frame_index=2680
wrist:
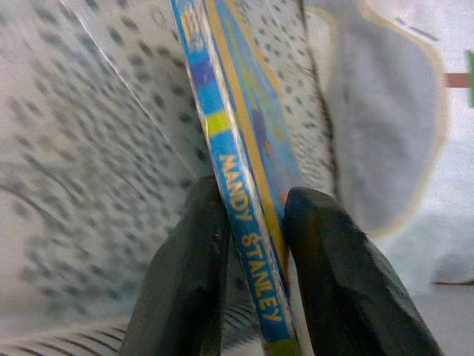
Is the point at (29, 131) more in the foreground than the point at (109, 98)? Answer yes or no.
Yes
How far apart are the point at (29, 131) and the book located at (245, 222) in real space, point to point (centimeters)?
7.9 cm
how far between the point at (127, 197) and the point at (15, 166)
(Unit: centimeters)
3.6 cm
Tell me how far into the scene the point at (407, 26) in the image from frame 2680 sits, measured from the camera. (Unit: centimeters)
23.1 cm
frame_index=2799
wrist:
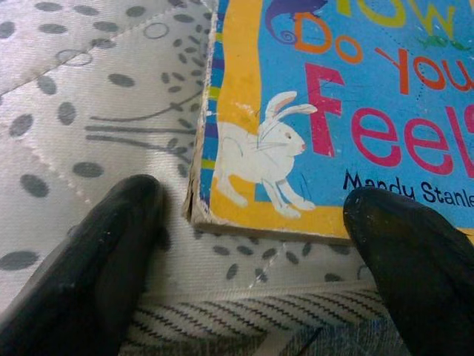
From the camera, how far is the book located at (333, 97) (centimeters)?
12.1 cm
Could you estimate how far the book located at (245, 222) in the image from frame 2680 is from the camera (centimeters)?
7.4 cm
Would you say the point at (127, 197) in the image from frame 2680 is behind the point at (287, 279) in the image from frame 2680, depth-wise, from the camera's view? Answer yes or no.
Yes
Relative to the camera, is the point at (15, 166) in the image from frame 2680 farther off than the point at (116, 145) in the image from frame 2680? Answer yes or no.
No
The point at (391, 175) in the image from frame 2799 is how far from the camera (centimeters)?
11.5 cm
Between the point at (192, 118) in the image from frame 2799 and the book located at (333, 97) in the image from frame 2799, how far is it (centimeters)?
5.8 cm
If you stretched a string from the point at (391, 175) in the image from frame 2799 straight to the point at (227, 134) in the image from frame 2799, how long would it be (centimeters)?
6.5 cm
